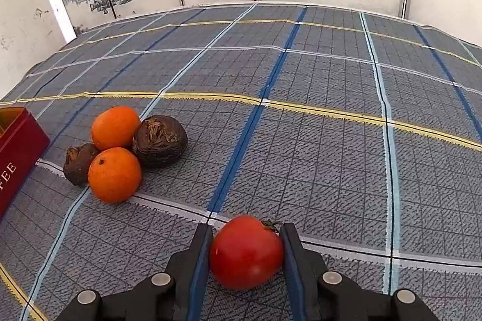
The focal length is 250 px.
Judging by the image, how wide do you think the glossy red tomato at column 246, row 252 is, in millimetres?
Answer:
~31 mm
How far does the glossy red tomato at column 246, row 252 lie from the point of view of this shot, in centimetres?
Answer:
~10 cm
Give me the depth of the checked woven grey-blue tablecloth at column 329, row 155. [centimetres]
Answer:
~16 cm
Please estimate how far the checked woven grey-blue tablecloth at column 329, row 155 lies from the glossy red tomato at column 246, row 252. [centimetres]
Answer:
~9 cm
